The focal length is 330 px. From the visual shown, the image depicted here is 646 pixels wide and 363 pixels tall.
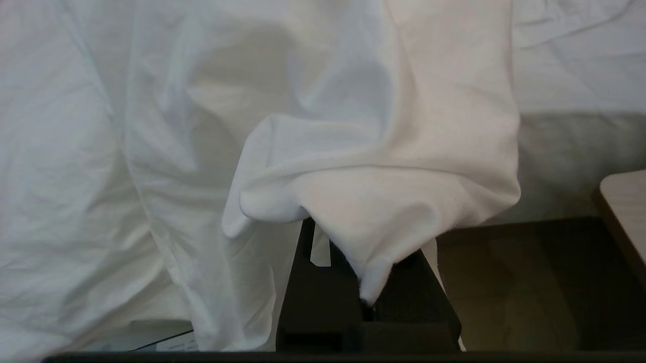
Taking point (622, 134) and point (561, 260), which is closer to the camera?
point (622, 134)

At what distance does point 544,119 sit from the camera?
32.9 centimetres

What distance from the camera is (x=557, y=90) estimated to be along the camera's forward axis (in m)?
0.326

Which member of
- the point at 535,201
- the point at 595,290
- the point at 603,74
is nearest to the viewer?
the point at 603,74

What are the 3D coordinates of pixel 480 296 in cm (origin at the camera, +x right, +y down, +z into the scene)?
(35.9, 26.5, 75.0)

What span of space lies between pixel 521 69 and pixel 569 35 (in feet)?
0.187

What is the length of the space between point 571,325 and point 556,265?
0.415ft

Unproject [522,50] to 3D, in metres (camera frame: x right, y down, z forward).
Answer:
(0.211, -0.141, 0.346)

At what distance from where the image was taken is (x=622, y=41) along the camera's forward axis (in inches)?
12.64

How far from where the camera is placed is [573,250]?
74.1cm

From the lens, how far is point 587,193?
0.393 m

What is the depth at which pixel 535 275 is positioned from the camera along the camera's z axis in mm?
746

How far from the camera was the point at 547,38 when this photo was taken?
1.120ft

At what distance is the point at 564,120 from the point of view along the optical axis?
32.7 cm

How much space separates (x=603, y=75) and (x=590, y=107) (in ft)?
0.110

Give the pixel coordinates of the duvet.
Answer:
(384, 201)

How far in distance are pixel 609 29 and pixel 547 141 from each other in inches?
4.83

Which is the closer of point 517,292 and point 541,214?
point 541,214
